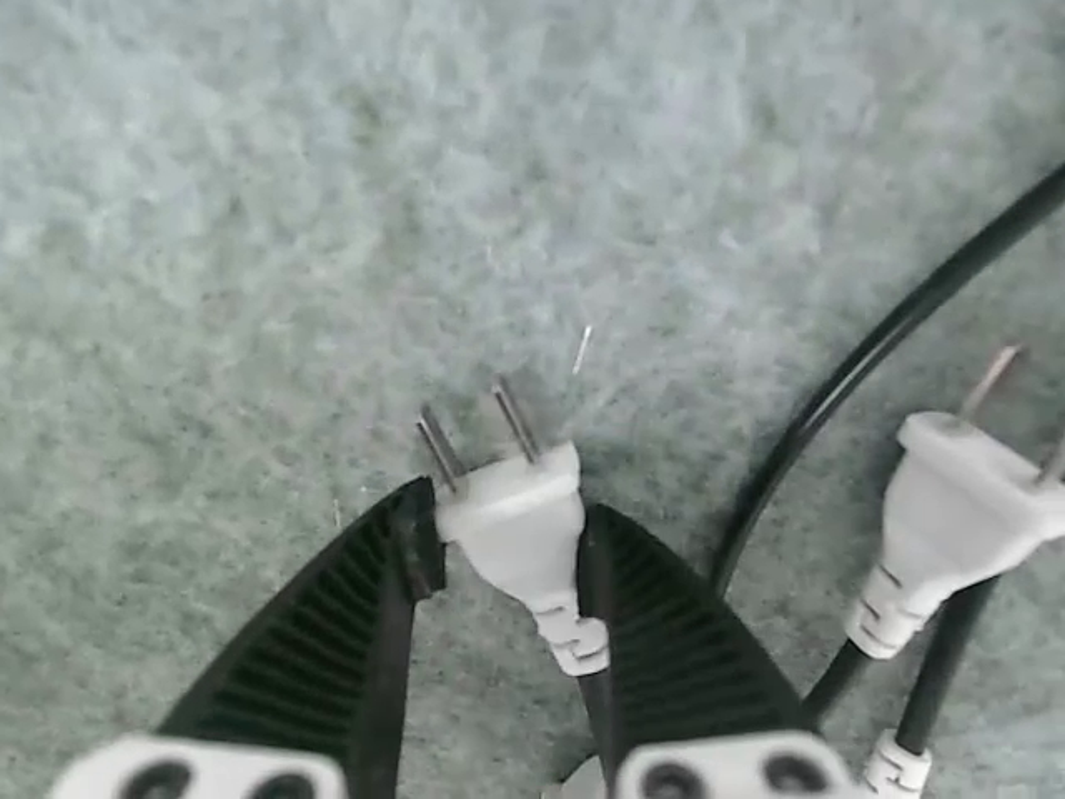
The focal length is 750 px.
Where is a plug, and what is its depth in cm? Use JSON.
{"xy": [970, 506], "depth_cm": 11.7}
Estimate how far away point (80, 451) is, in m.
0.13
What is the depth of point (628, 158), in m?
0.10
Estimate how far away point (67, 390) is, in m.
0.12
